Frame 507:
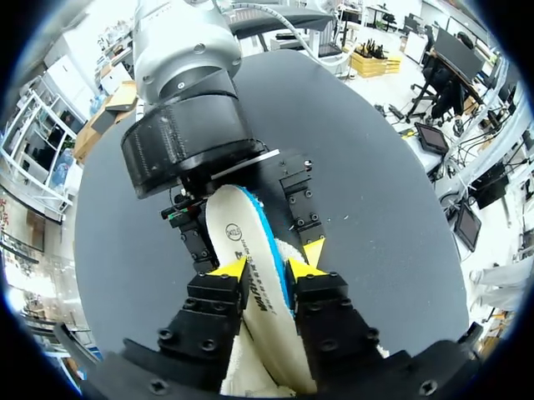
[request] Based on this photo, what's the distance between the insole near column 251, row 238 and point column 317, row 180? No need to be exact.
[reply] 12 cm
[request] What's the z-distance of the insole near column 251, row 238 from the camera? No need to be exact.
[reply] 11 cm
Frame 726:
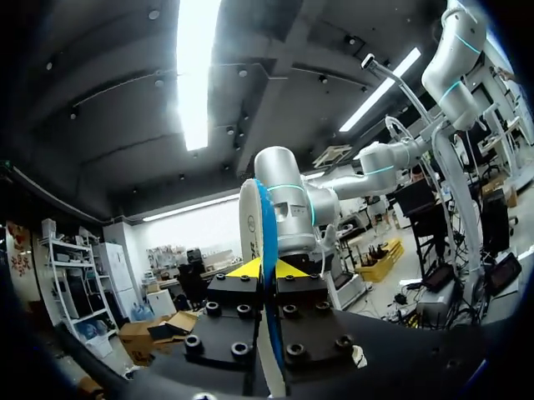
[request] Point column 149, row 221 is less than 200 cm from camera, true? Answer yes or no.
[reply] No
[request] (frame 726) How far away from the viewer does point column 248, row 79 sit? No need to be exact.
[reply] 238 cm
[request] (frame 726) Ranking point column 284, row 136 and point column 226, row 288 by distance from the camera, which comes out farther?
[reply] Point column 284, row 136
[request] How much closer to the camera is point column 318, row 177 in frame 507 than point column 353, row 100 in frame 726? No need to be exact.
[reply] 350 cm
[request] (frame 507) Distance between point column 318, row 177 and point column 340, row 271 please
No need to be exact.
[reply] 11 cm
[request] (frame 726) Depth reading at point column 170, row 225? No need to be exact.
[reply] 436 cm
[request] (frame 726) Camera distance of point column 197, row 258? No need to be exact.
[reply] 406 cm
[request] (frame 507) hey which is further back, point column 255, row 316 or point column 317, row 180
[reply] Point column 317, row 180
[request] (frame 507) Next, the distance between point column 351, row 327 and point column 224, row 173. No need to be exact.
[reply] 12 cm
